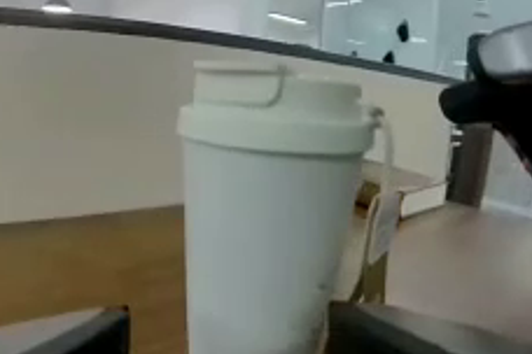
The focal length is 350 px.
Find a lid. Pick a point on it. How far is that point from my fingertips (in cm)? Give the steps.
Where the fingertips would meet: at (270, 301), depth ≈ 11.0 cm
Lid: at (246, 105), depth ≈ 12.6 cm
Forward = object depth − fingertip depth = 12.6 − 11.0 = 1.6 cm
Right of the fingertips ≈ -0.8 cm
Down from the fingertips ≈ -6.6 cm
Total distance = √(forward² + right² + down²) = √(1.6² + (-0.8)² + (-6.6)²) = 6.8 cm
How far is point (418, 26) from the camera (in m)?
3.869
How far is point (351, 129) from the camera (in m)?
0.128
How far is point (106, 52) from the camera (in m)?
0.460
